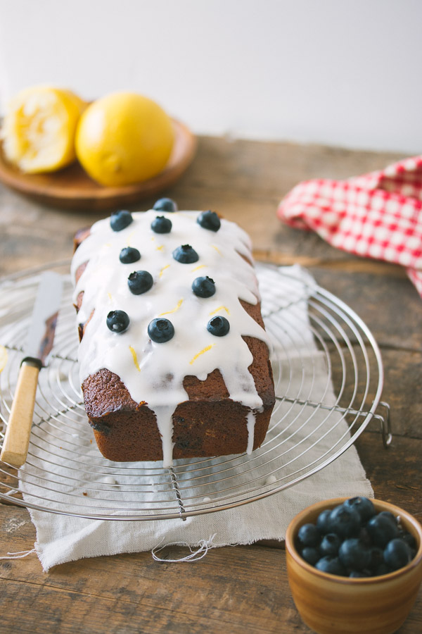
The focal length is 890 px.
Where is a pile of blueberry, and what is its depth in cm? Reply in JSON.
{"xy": [355, 541], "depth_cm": 44.5}
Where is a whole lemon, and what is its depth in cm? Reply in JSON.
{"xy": [124, 139], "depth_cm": 74.7}
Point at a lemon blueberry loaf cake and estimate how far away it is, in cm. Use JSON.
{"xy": [171, 336], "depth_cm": 52.1}
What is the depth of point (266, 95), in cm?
94.3
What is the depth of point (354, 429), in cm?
57.8
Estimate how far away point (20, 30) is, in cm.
94.5
